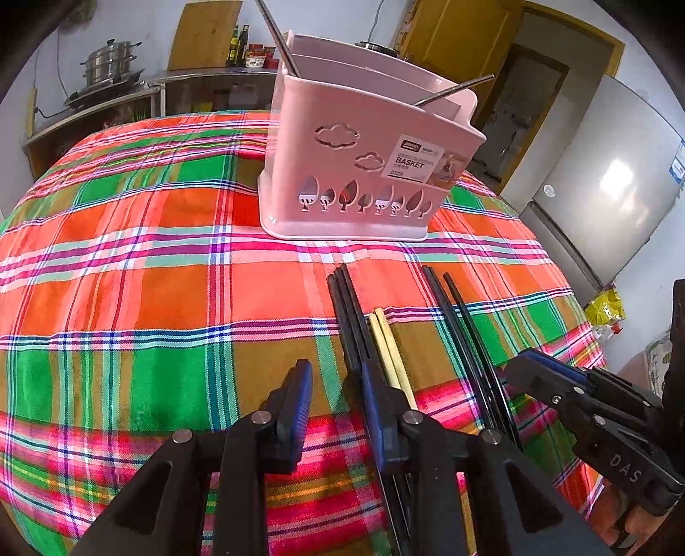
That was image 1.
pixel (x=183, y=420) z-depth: 96 mm.
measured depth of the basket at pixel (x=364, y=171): 155 mm.
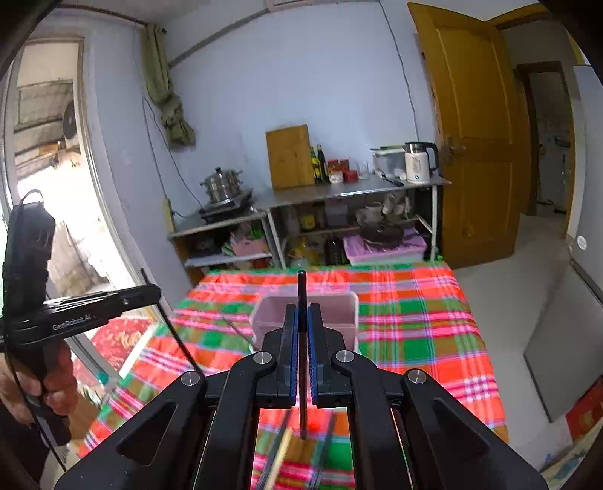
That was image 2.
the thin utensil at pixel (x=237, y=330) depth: 481 mm.
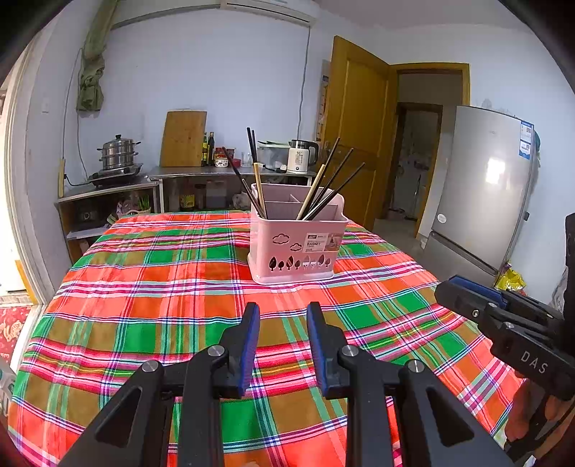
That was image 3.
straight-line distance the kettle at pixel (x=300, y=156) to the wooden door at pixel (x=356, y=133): 633 mm.
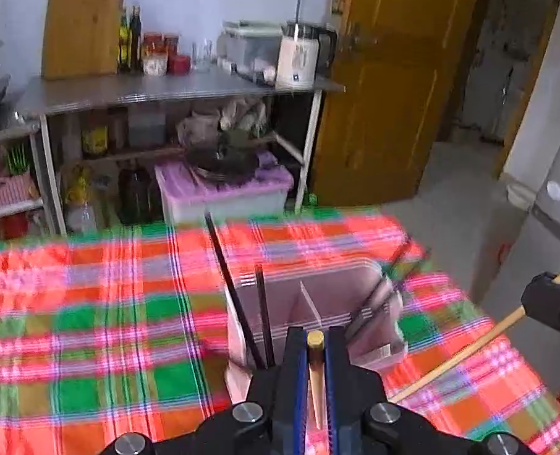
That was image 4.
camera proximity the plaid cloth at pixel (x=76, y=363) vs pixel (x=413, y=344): The plaid cloth at pixel (x=76, y=363).
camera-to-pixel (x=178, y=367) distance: 385 mm.
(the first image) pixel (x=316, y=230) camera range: 185 mm.
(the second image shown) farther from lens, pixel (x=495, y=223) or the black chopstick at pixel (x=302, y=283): Pixel (x=495, y=223).
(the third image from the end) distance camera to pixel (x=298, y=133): 1474 mm.
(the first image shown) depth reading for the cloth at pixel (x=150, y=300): 122 mm.
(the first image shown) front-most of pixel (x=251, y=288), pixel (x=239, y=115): Pixel (x=251, y=288).
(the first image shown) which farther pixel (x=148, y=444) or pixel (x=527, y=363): Pixel (x=527, y=363).
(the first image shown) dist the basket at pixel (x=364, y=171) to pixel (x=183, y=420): 174 mm.
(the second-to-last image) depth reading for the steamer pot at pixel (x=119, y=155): 985 mm.
